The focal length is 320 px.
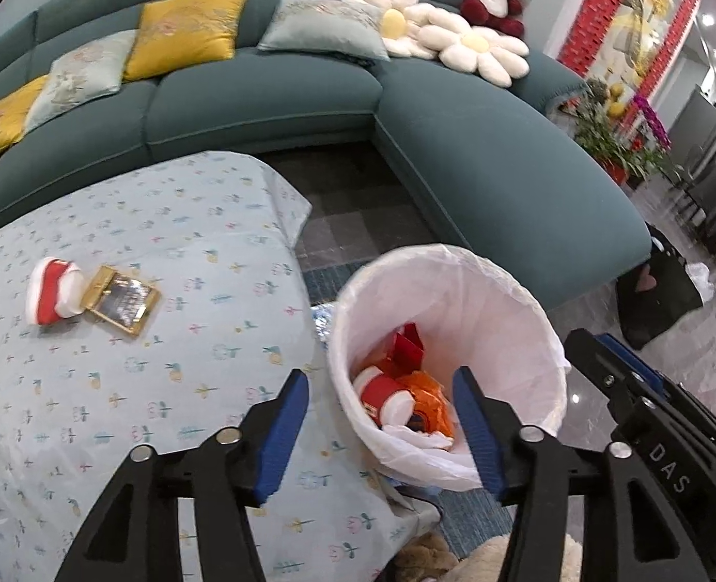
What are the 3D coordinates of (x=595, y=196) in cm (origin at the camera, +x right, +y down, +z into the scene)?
(63.1, -25.5, 65.0)

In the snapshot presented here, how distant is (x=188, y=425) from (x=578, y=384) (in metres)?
1.02

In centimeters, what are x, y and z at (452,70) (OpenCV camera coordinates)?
(34.6, -84.0, 96.1)

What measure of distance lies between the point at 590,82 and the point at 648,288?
4.637ft

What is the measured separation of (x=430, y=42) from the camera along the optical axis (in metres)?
0.99

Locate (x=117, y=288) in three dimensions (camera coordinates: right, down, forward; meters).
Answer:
(-0.253, -0.002, 0.263)

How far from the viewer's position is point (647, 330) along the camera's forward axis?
0.85 meters

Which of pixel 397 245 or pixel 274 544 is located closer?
pixel 274 544

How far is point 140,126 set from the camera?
605 mm

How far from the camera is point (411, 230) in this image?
39.86 inches

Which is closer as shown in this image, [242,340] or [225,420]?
[225,420]

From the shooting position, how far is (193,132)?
67.3 cm

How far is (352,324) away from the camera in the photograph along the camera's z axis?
0.30 meters

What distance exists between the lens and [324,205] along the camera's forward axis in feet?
3.33

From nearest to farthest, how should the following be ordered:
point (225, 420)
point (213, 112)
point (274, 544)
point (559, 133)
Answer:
1. point (274, 544)
2. point (225, 420)
3. point (213, 112)
4. point (559, 133)

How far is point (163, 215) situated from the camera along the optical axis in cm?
34.1

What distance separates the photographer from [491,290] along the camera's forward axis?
0.35 m

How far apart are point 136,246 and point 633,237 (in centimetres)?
110.2

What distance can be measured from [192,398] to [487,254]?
52.8cm

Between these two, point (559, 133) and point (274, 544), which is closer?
point (274, 544)

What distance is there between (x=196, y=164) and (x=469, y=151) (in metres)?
0.54

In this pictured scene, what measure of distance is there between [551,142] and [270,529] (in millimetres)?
1062

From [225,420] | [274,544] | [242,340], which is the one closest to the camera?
[274,544]
